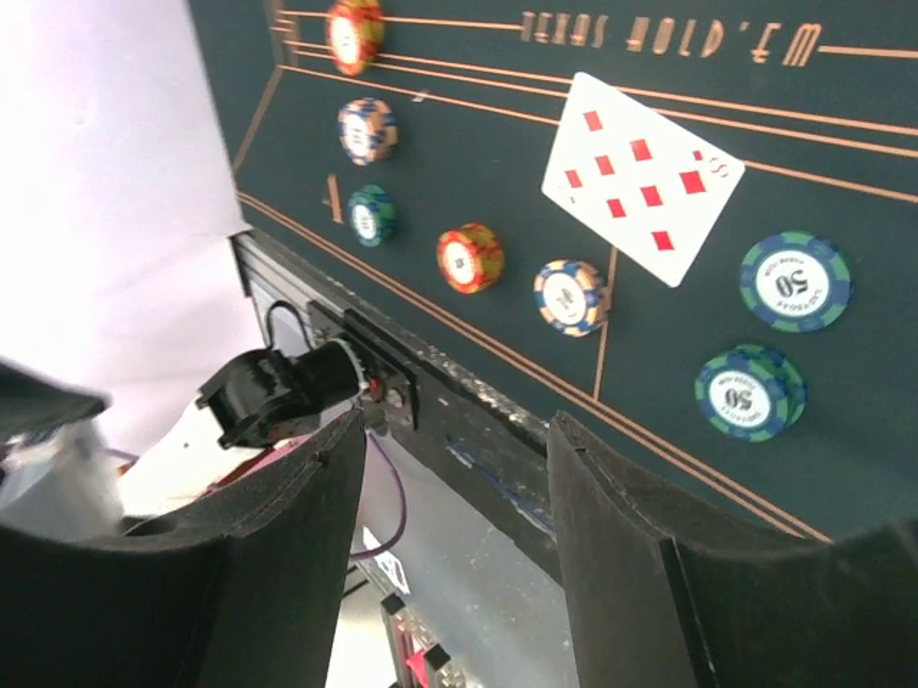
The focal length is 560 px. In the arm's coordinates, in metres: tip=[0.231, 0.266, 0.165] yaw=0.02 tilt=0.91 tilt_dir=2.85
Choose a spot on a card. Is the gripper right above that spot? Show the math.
Card: pixel (646, 182)
Spot straight below the gripper: (741, 264)
Error right in the picture: about -0.052 m
Error up in the picture: about 0.019 m
Picture right, in the arm's axes = (cos(yaw), sin(yaw)) = (cos(0.02), sin(0.02)) = (1.000, 0.020)
Picture up, in the arm's axes = (-sin(yaw), cos(yaw)) = (-0.020, 1.000)
Move = error right * picture right + error up * picture up = -0.052 * (1.000, 0.020) + 0.019 * (-0.020, 1.000) = (-0.052, 0.018) m
Goal = tip + move = (0.231, 0.266) + (-0.052, 0.018) = (0.179, 0.284) m
Distance to move = sqrt((-0.052)^2 + 0.018^2) = 0.055 m
Lined up (within 0.02 m)? 0.055 >= 0.02, so no
